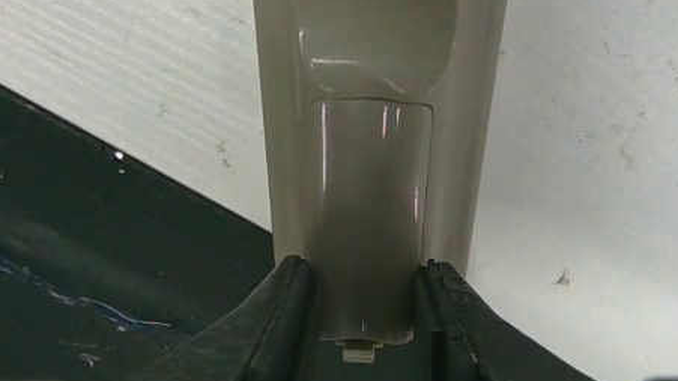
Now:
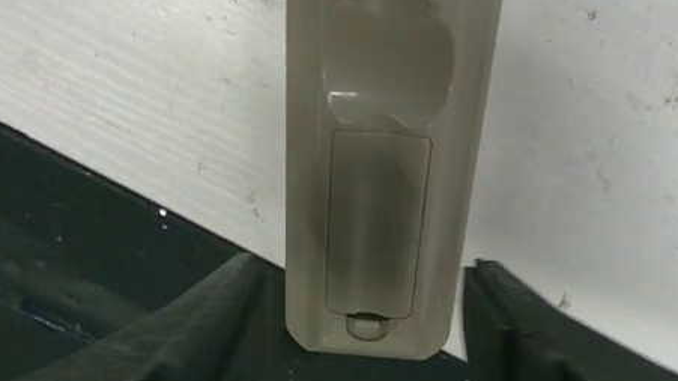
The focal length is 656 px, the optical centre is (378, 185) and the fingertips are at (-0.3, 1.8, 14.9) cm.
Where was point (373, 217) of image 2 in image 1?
[361, 191]
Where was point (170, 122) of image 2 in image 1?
[126, 56]
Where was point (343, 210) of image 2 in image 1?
[331, 183]
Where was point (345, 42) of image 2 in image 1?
out of view
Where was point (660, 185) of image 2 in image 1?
out of view
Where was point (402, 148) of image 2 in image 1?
[396, 117]
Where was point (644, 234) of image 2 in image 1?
[662, 216]
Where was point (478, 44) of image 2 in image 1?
out of view
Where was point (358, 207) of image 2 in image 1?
[343, 179]
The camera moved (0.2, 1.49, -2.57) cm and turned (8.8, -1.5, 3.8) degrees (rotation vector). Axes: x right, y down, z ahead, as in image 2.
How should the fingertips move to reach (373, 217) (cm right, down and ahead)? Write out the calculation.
In image 1: (361, 191)
Lens distortion: small
With the camera's turn undone = (361, 191) rotated by (-8.8, 1.5, -3.8) degrees = (382, 293)
Shift in y = 293 - 217 = 76 px
Pixels from centre = 293 - 185 = 108 px
Depth = (focal length * move down - pixels from centre * move ahead) / shift = (656 * 1.49 - 108 * (-2.57)) / 76 = (977.44 - (-277.56)) / 76 = 1255 / 76 = 16.5 cm
Right of the camera = (x - centre x) * depth / focal length = (373 - 378) * 16.5 / 656 = -0.1 cm
Down from the camera = (y - centre y) * depth / focal length = (217 - 185) * 16.5 / 656 = 0.8 cm
Offset = (right, down, depth) - fingertips = (-0.1, 0.8, 16.5) - (-0.3, 1.8, 14.9) = (0.2, -1.0, 1.6) cm
Is that point where the fingertips would close? no
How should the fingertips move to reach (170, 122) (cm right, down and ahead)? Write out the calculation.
In image 1: (126, 56)
Lens distortion: small
With the camera's turn undone = (126, 56) rotated by (-8.8, 1.5, -3.8) degrees = (145, 175)
Shift in y = 175 - 122 = 53 px
Pixels from centre = 175 - 185 = -10 px
Depth = (focal length * move down - pixels from centre * move ahead) / shift = (656 * 1.49 - (-10) * (-2.57)) / 53 = (977.44 - 25.7) / 53 = 951.74 / 53 = 18.0 cm
Right of the camera = (x - centre x) * depth / focal length = (170 - 378) * 18.0 / 656 = -5.7 cm
Down from the camera = (y - centre y) * depth / focal length = (122 - 185) * 18.0 / 656 = -1.7 cm
Offset = (right, down, depth) - fingertips = (-5.7, -1.7, 18.0) - (-0.3, 1.8, 14.9) = (-5.4, -3.5, 3.1) cm
Is that point where the fingertips would close? no
